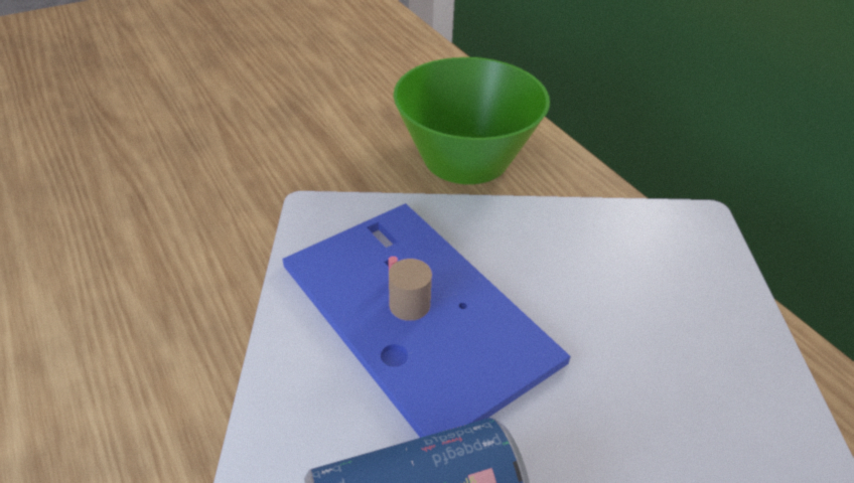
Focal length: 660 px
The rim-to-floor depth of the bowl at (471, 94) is 7.3 cm.
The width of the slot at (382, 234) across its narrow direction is 1.3 cm.
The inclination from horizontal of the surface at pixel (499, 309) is 0°.
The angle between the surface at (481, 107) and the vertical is 23°.
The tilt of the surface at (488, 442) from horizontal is 9°.
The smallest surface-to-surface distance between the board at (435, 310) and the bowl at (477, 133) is 5.3 cm.
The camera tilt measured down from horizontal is 44°.
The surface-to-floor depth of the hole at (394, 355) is 0.6 cm.
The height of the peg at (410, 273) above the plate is 3.6 cm.
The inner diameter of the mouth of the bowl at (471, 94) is 14.5 cm.
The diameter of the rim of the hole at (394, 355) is 2.1 cm.
